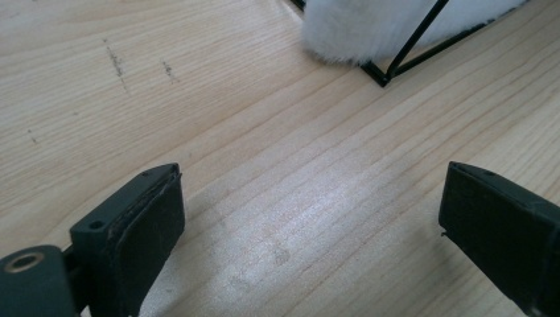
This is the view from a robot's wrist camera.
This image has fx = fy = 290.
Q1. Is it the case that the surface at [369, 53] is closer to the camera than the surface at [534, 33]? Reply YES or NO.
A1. YES

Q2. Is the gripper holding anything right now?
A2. No, the gripper is open with nothing between its fingers.

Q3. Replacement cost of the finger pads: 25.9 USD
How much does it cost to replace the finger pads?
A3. Replacing the finger pads costs 25.9 USD.

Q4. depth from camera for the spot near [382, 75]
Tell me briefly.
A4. Estimated at 0.133m.

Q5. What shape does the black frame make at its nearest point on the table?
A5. A pointed corner

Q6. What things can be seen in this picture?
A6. A light wood-grain surface, a fluffy white item, a thin black frame and two dark gripper fingers.

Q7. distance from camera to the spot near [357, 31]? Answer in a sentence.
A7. The spot near [357, 31] sits about 0.118m away.

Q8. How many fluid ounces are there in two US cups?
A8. Two US cups hold 16 US fluid ounces.

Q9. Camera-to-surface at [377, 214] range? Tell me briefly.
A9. About 0.109m from the camera.

